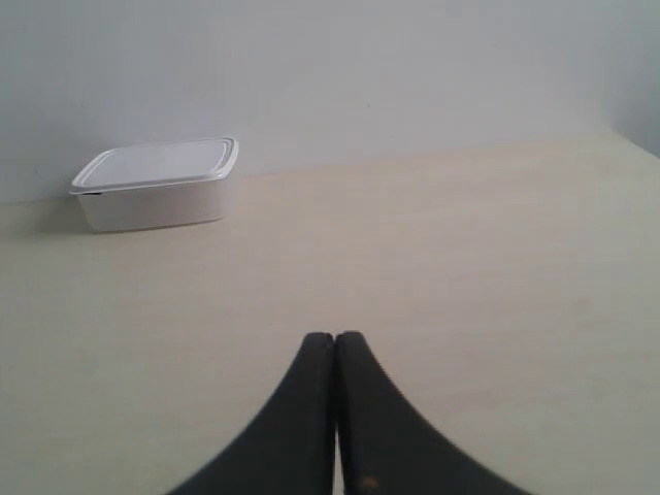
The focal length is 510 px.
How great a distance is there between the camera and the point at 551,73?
68.1cm

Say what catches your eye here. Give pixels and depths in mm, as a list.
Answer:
- container [155, 187]: 597 mm

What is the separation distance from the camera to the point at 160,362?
41.0 cm

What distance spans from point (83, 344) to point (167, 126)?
35.5cm

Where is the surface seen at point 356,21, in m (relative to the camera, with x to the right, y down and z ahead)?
(0.034, -0.255, 0.632)

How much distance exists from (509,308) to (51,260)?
494 millimetres

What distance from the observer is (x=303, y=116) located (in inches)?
27.51

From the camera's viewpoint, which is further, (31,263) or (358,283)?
(31,263)

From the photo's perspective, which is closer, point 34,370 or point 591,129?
point 34,370

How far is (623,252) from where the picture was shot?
0.475 meters

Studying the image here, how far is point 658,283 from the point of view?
1.415 ft

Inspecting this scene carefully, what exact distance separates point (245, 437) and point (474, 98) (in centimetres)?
68.5

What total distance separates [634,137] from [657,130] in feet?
0.102

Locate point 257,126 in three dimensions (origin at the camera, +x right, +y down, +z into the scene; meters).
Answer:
(-0.099, -0.140, 0.704)

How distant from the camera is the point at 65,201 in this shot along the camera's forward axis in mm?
735

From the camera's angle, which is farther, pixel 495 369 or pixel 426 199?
pixel 426 199

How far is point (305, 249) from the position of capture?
54.2 centimetres

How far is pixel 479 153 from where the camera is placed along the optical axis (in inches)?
28.31
